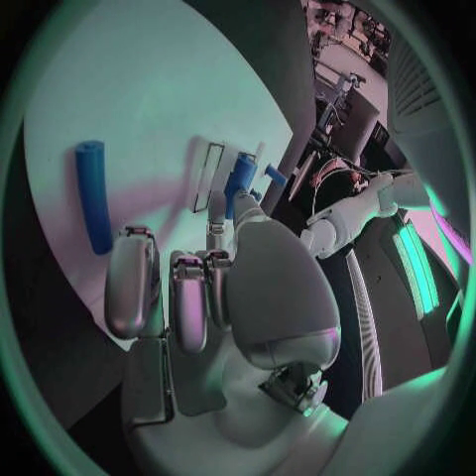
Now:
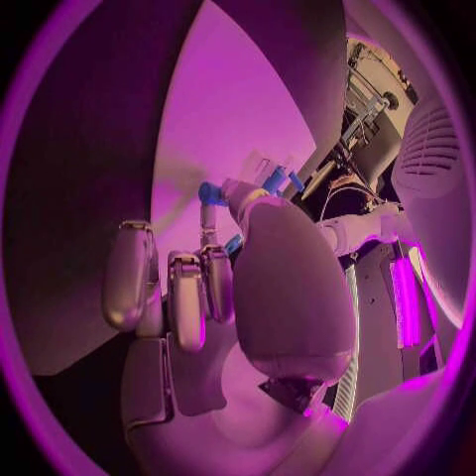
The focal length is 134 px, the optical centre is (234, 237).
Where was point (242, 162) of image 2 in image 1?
[181, 159]
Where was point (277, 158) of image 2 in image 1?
[241, 147]
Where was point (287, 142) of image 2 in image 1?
[249, 122]
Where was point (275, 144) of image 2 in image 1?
[230, 125]
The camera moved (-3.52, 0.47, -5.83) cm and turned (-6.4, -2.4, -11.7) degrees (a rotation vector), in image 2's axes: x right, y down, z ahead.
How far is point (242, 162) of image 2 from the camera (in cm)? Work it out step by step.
In image 1: (181, 159)
Lens distortion: too large to triangulate
Depth: about 14.7 cm
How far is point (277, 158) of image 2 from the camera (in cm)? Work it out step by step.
In image 1: (241, 147)
Lens distortion: too large to triangulate
Depth: about 19.2 cm
